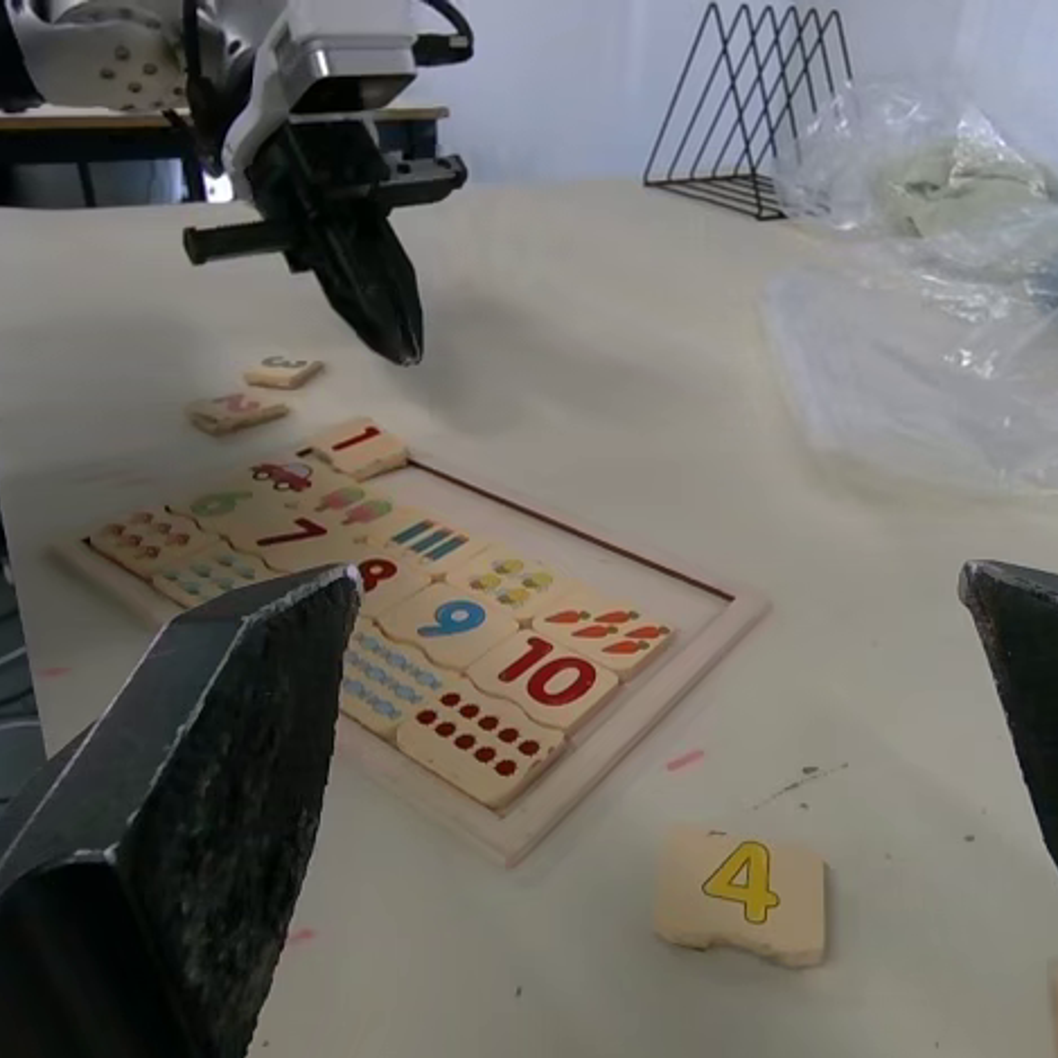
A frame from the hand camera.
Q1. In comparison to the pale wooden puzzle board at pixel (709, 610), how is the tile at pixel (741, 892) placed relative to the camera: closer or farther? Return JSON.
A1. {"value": "closer"}

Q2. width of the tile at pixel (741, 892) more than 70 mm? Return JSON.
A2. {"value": false}

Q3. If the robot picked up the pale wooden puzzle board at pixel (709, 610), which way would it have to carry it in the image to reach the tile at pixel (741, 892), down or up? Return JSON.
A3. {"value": "down"}

